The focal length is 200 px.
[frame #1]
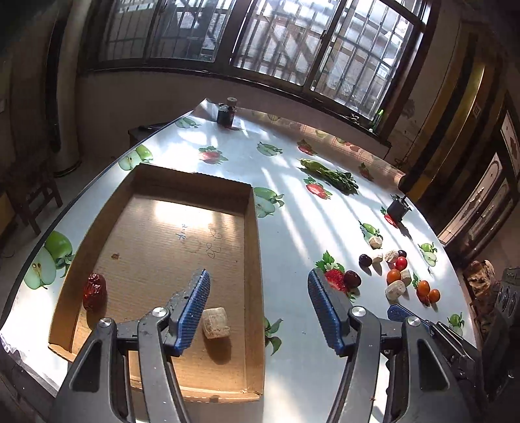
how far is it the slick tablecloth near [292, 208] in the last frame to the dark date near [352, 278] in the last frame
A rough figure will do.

around 17 cm

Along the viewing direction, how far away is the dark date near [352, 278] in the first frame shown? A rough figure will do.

around 27 cm

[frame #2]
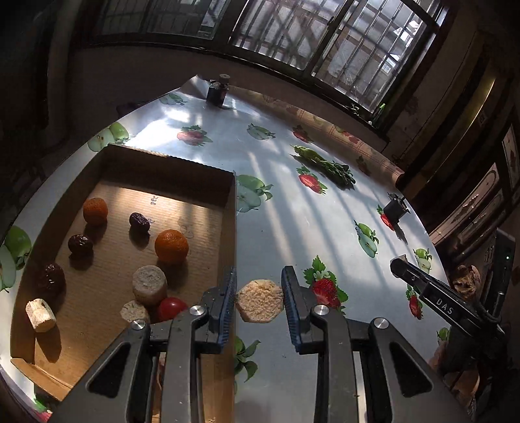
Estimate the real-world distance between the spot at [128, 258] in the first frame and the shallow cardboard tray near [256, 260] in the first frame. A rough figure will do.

around 16 cm

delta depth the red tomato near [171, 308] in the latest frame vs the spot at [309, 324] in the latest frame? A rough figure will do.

around 7 cm

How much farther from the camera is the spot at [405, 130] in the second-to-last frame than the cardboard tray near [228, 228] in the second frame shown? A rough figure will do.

89 cm

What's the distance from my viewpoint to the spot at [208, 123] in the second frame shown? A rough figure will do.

around 41 cm

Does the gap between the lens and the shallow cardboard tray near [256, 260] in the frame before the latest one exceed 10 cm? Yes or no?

yes

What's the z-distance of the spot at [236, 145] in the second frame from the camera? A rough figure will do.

around 39 cm

